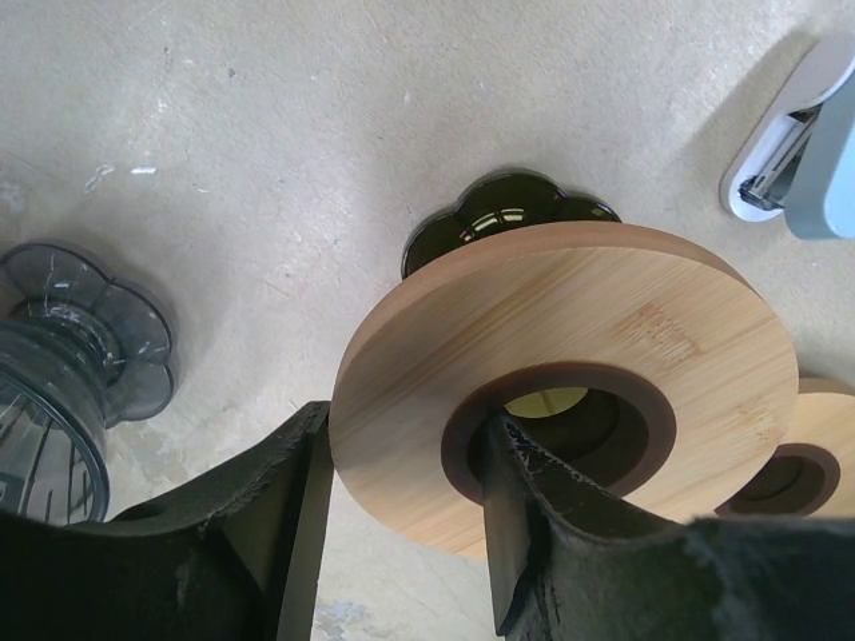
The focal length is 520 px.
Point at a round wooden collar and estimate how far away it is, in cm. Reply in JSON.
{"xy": [631, 301], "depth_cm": 10.9}
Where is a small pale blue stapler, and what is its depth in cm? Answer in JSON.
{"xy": [794, 167], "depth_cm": 18.1}
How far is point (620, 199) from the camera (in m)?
0.209
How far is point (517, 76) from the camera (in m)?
0.186
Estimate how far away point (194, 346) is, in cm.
24.2
